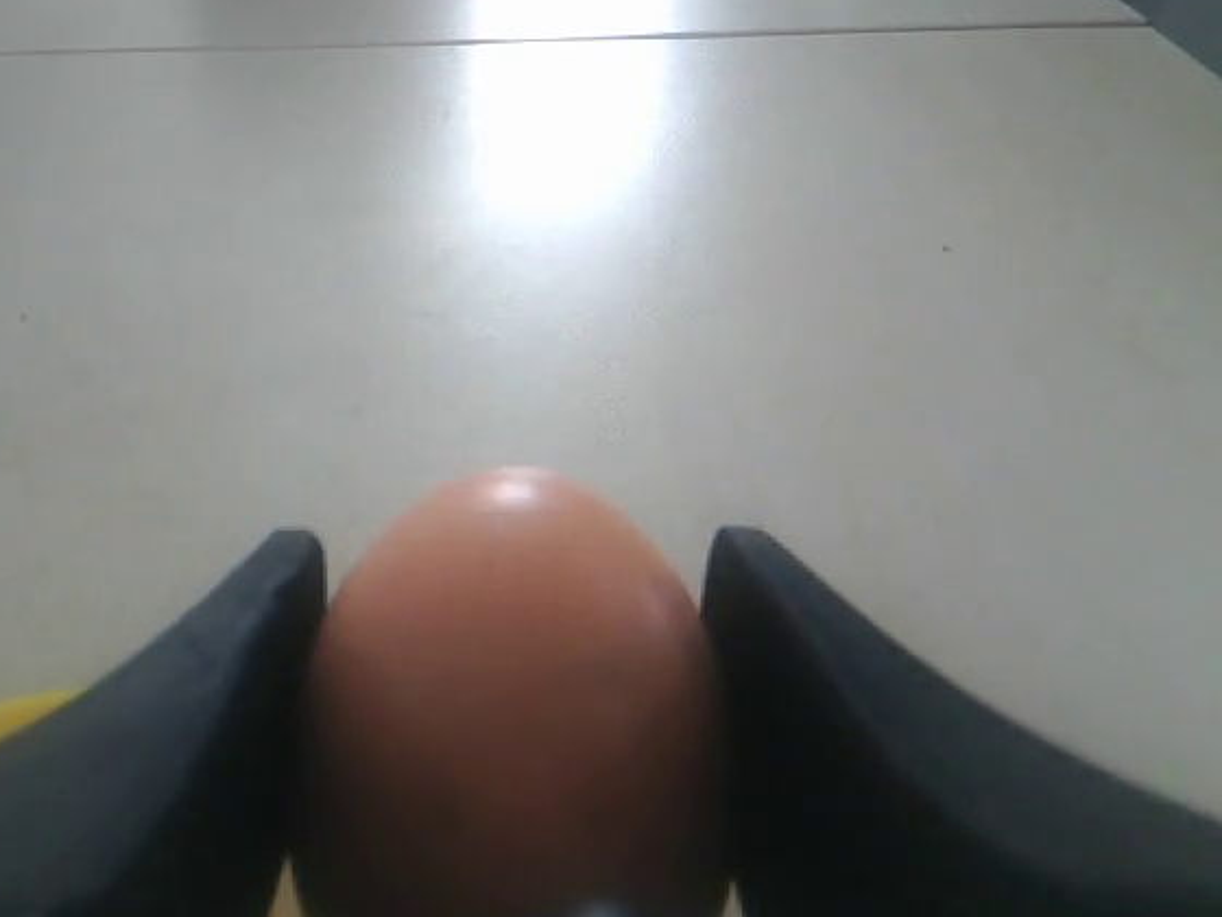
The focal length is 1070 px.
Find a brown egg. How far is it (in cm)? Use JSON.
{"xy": [511, 739], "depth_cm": 8.9}
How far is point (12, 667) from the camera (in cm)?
21.2
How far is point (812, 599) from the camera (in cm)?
10.1
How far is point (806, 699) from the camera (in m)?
0.085
